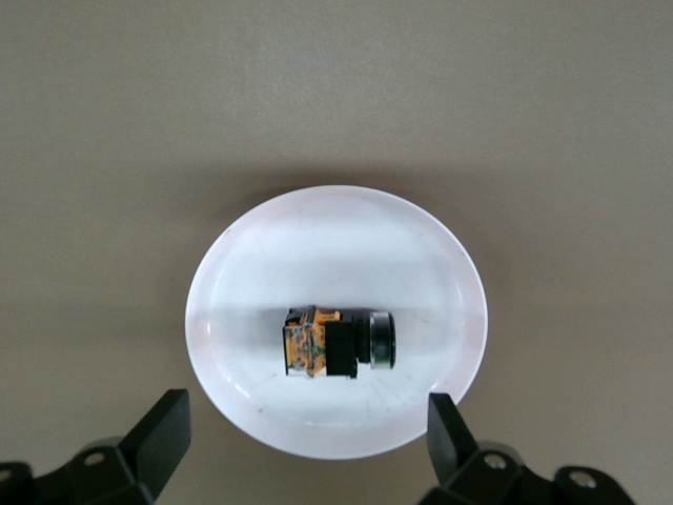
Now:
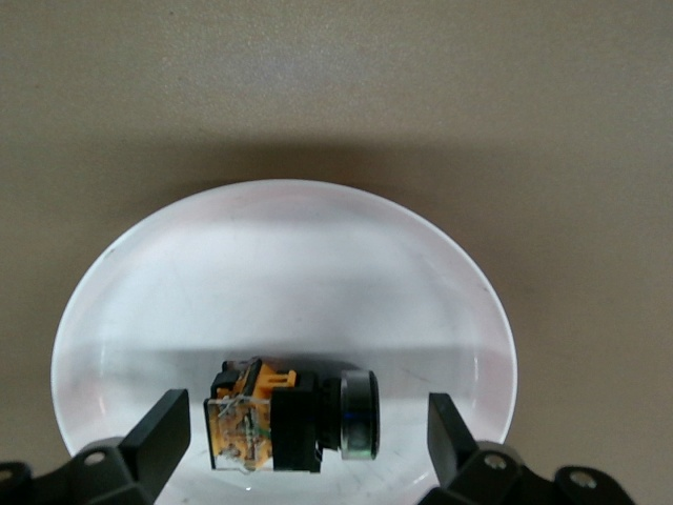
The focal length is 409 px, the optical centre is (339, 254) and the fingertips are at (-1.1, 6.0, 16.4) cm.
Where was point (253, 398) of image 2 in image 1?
[314, 325]
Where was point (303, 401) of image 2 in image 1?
[345, 329]
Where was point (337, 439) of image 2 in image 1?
[368, 355]
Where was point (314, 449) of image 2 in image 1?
[353, 361]
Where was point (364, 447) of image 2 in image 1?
[385, 359]
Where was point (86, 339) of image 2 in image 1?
[203, 292]
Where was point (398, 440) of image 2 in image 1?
[408, 367]
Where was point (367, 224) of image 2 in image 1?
[387, 215]
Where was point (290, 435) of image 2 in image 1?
[337, 350]
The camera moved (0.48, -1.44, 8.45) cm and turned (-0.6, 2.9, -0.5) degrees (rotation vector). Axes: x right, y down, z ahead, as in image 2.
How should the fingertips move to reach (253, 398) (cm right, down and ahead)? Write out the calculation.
Same point in image 1: (314, 325)
Lens distortion: small
With the camera's turn undone = (314, 325) rotated by (0.6, -2.9, 0.5) degrees = (293, 321)
Parallax in y = 321 - 398 = -77 px
Pixels from centre = 321 - 254 = 67 px
Depth = (focal length × move down - pixels from centre × move ahead) / parallax = (409 × (-1.44) - 67 × 8.45) / (-77) = (-588.96 - 566.15) / (-77) = -1155.11 / (-77) = 15.0 cm
Right of the camera = (x - centre x) × depth / focal length = (253 - 339) × 15.0 / 409 = -3.2 cm
Down from the camera = (y - centre y) × depth / focal length = (398 - 254) × 15.0 / 409 = 5.3 cm
Offset = (right, down, depth) - fingertips = (-3.2, 5.3, 15.0) - (-1.1, 6.0, 16.4) = (-2.1, -0.7, -1.4) cm
Between the fingers? maybe
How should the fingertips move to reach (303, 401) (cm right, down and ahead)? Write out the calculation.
Same point in image 1: (345, 329)
Lens distortion: small
With the camera's turn undone = (345, 329) rotated by (0.6, -2.9, 0.5) degrees = (324, 325)
Parallax in y = 325 - 401 = -76 px
Pixels from centre = 325 - 254 = 71 px
Depth = (focal length × move down - pixels from centre × move ahead) / parallax = (409 × (-1.44) - 71 × 8.45) / (-76) = (-588.96 - 599.95) / (-76) = -1188.91 / (-76) = 15.6 cm
Right of the camera = (x - centre x) × depth / focal length = (303 - 339) × 15.6 / 409 = -1.4 cm
Down from the camera = (y - centre y) × depth / focal length = (401 - 254) × 15.6 / 409 = 5.6 cm
Offset = (right, down, depth) - fingertips = (-1.4, 5.6, 15.6) - (-1.1, 6.0, 16.4) = (-0.3, -0.4, -0.8) cm
Between the fingers? yes
